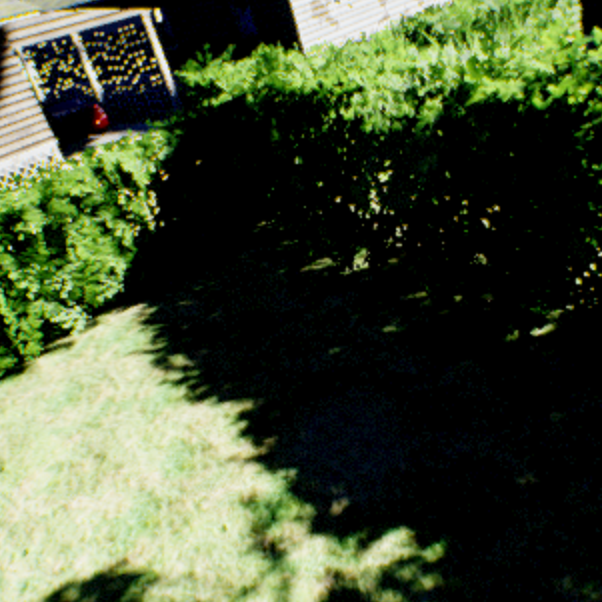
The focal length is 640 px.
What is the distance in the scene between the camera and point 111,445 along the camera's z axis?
751 cm

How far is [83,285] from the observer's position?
10.1m

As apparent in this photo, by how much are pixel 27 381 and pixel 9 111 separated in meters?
12.4

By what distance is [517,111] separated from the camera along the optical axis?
16.5ft

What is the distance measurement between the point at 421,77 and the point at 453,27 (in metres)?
10.4

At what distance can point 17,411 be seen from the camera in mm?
8803

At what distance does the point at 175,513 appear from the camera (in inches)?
246

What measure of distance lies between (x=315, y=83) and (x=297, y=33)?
54.9ft

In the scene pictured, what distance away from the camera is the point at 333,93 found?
25.7 feet

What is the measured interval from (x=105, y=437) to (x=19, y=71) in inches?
592

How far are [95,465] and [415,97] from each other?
5.17 meters

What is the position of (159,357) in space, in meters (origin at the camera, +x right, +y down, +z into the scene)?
(-1.85, 0.74, 8.96)

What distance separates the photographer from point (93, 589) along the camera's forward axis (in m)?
5.75

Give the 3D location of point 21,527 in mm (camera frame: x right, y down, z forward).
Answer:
(-2708, 2223, 6755)

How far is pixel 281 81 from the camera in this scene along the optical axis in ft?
27.9

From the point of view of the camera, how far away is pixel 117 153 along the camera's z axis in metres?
10.4

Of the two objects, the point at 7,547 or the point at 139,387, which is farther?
the point at 139,387

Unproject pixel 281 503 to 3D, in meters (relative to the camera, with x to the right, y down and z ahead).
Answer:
(-0.14, 1.83, 5.92)

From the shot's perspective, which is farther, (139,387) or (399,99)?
(139,387)

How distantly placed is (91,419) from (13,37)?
48.8 feet
